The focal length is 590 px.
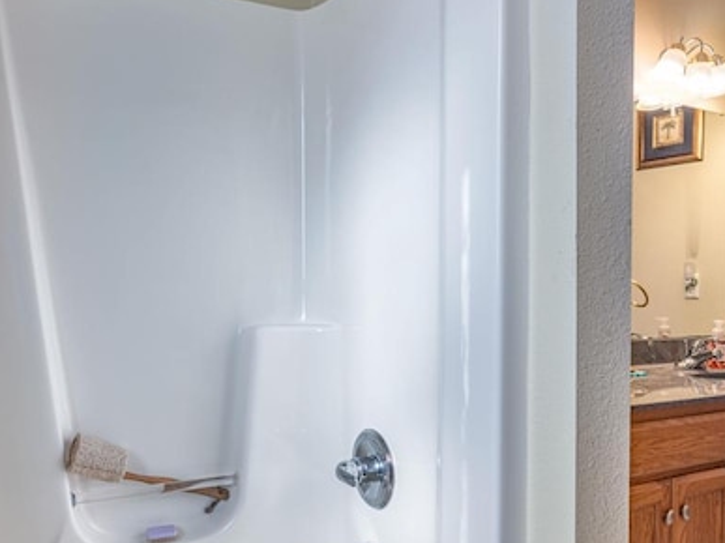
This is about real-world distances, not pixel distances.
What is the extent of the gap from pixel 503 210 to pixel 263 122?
0.88m

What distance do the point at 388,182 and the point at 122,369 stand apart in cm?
70

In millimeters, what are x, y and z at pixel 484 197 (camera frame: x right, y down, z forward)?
(152, -91, 743)

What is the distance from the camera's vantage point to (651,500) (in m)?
1.48

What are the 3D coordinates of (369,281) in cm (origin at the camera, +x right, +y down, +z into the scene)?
(1, 2, 116)

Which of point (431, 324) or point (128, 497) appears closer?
point (431, 324)

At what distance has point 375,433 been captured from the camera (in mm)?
1099

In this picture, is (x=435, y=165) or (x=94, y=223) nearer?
(x=435, y=165)

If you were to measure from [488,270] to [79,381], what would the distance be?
92cm

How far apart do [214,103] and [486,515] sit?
1093mm

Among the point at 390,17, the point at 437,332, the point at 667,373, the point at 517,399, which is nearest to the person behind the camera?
the point at 517,399

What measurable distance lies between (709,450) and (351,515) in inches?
41.2

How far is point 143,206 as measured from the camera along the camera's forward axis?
1304 mm

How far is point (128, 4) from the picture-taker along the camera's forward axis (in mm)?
1312

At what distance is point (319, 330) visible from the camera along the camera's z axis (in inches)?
51.4

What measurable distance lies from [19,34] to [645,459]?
1.73 m

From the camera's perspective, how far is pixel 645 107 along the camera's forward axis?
7.54ft

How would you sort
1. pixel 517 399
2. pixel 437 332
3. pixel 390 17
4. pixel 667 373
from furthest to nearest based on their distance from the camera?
pixel 667 373, pixel 390 17, pixel 437 332, pixel 517 399

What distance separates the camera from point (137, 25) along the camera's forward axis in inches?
51.9

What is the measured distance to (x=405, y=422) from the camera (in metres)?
1.01

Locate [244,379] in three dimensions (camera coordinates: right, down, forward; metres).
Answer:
(-0.27, 0.25, 1.32)

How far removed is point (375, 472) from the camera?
1053mm

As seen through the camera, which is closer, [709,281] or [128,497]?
[128,497]
